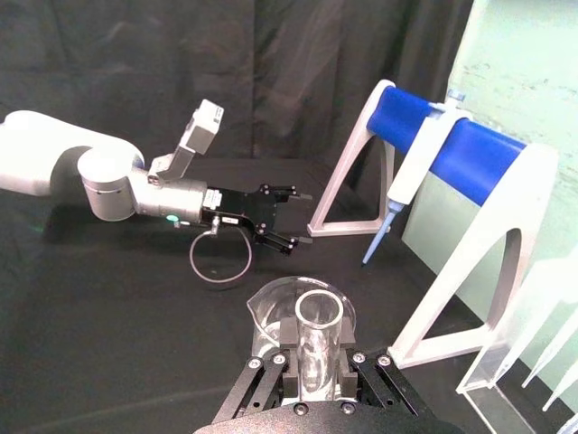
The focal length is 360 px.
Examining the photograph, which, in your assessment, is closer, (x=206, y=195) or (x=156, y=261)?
(x=206, y=195)

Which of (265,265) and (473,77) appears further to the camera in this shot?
(473,77)

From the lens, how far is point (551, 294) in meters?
0.313

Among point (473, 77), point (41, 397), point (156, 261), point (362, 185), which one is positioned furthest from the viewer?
point (362, 185)

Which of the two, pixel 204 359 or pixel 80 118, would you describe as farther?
pixel 80 118

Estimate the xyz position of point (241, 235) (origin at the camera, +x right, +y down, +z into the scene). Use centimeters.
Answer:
(-8.0, 3.1, 61.2)

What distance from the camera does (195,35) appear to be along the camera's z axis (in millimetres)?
729

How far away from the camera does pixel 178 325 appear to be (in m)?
0.435

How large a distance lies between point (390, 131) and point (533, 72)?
16.60 inches

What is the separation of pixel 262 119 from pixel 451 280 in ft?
2.050

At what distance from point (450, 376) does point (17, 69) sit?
90.5 centimetres

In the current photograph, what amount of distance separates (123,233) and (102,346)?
22.2cm

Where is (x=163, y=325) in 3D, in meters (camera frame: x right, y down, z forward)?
(-0.152, 0.132, 0.432)

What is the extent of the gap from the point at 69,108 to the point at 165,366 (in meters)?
0.626

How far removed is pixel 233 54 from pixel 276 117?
17.3 centimetres

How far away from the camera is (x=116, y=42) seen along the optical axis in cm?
70.1

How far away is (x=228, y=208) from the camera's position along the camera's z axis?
1.526ft

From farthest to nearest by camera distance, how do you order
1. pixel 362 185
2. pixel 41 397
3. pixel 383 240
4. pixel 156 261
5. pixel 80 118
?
1. pixel 362 185
2. pixel 80 118
3. pixel 383 240
4. pixel 156 261
5. pixel 41 397

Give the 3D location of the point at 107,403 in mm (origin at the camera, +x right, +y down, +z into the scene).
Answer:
(-177, 182, 344)

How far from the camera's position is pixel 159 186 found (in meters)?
0.439

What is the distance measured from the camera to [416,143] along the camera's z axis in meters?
0.407

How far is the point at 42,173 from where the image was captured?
41.7 centimetres

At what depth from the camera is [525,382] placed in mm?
349
